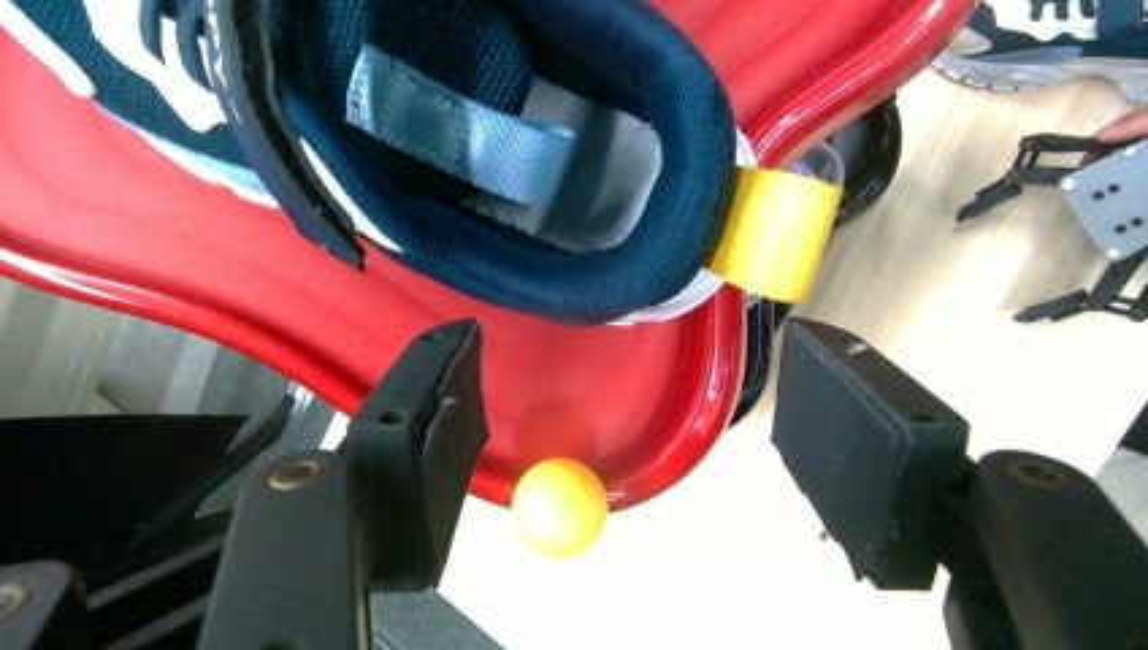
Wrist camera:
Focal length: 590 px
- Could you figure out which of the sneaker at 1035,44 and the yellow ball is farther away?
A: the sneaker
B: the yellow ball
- A
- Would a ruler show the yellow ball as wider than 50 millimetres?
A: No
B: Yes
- A
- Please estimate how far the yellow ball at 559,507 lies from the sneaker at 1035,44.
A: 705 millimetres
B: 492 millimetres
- B
